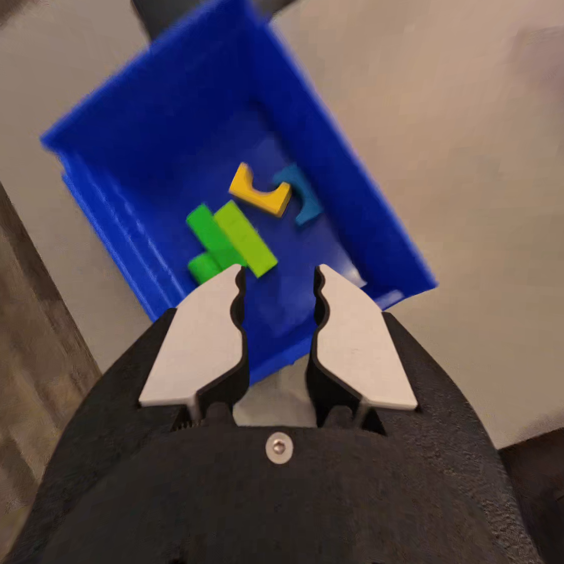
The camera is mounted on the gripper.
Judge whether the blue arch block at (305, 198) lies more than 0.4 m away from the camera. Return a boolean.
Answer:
False
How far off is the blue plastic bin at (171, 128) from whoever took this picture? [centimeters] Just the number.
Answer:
25.6
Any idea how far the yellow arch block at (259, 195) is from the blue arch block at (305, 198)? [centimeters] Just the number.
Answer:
4.9
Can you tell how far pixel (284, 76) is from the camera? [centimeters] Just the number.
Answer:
19.9
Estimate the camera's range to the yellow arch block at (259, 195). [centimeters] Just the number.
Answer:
25.5
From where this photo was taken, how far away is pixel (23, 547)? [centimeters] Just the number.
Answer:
4.0
